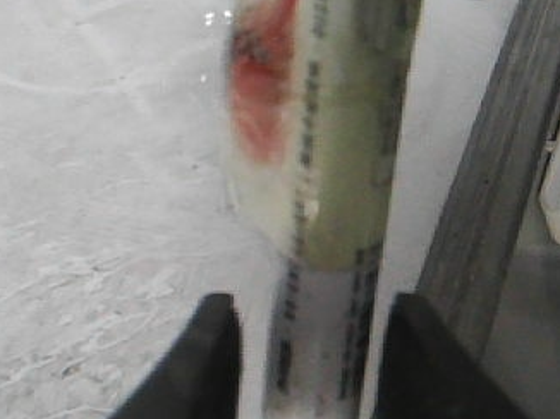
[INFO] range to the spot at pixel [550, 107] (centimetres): 24.6
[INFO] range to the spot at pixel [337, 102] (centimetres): 9.9
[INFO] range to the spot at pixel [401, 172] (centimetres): 22.6
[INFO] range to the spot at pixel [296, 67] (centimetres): 10.1
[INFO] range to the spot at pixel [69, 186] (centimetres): 19.2
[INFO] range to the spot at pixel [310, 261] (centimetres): 10.6
